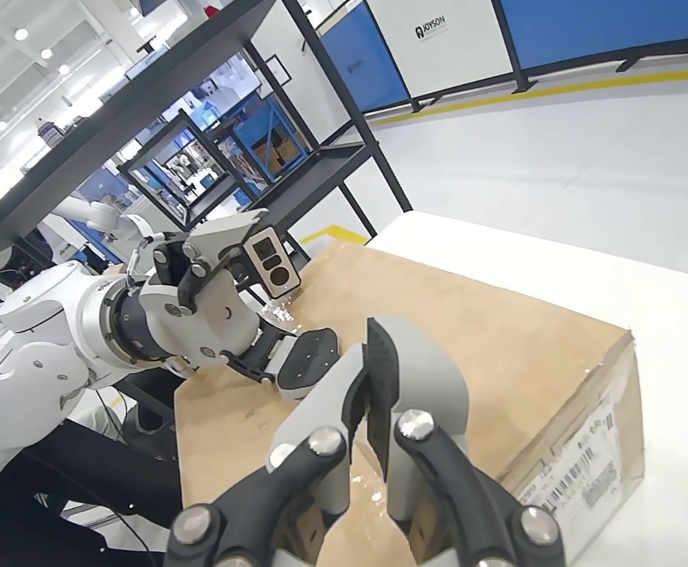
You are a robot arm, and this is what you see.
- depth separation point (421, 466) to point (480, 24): 88in
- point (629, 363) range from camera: 6in
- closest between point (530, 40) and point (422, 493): Point (422, 493)
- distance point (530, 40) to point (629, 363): 104in
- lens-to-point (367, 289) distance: 12in
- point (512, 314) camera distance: 7in
